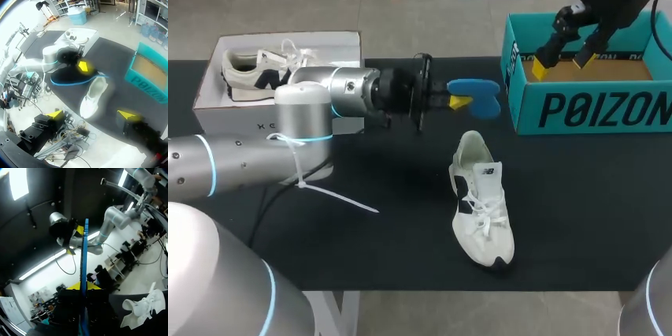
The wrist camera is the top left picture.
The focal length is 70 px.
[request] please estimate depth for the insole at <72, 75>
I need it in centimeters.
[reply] Close to 20.6 centimeters.
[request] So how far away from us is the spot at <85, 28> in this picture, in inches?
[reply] Around 24.0 inches.
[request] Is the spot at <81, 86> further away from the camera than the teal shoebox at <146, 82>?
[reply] yep
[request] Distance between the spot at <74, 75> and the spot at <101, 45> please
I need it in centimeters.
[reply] 54.5 centimeters
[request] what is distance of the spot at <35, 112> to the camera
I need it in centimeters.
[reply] The spot at <35, 112> sits about 155.2 centimeters away.
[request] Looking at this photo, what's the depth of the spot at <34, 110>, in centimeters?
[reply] 157.9 centimeters.
